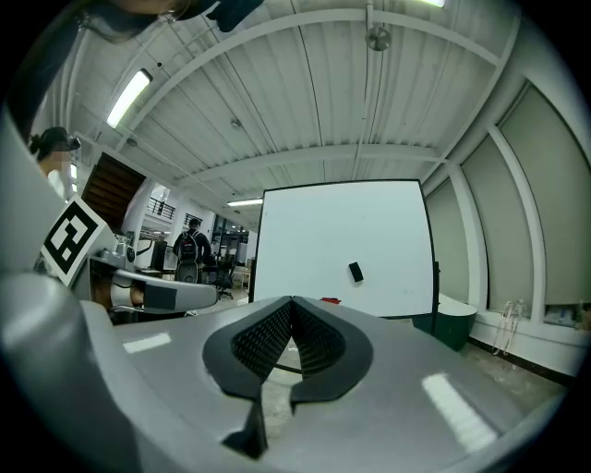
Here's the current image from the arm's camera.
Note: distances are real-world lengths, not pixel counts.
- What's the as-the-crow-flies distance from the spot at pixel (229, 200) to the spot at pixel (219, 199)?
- 322mm
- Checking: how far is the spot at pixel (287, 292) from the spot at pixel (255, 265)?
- 269mm
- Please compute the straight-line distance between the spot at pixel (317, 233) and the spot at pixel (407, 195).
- 582mm
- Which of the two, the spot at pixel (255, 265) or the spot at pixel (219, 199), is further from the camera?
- The spot at pixel (219, 199)
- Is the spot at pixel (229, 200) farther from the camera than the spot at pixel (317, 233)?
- Yes
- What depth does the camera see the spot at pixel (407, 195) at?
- 666mm
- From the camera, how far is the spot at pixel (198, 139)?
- 1532mm
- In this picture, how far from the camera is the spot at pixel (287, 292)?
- 763mm
